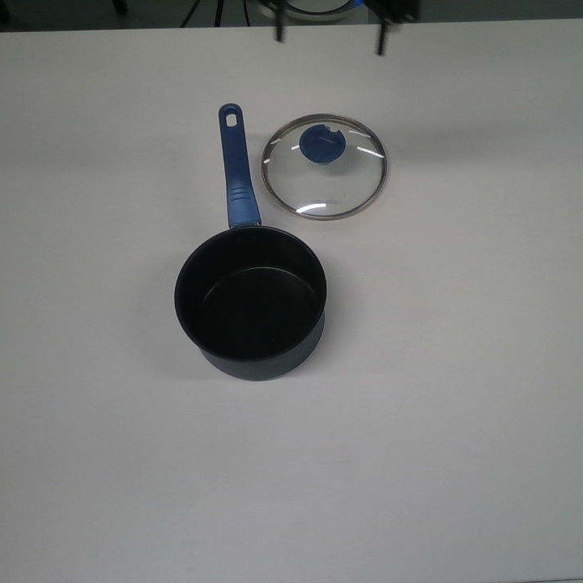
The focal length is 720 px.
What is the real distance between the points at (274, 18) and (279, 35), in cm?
1.6
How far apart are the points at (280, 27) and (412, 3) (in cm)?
12.3
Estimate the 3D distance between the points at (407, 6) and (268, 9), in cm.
12.3
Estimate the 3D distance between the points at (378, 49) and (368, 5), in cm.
5.5
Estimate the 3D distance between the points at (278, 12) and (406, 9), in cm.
11.2
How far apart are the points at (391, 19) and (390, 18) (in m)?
0.001
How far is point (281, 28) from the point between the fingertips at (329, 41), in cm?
4.6
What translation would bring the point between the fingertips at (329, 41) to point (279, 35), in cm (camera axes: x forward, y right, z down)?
-1.6, -4.3, 0.0
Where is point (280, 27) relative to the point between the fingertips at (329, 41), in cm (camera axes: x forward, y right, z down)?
-1.9, -4.2, -0.6
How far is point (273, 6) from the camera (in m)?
0.621
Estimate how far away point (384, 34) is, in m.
0.640
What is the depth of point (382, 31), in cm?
63.8
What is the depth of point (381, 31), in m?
0.637
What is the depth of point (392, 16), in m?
0.621
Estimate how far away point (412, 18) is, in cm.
62.1
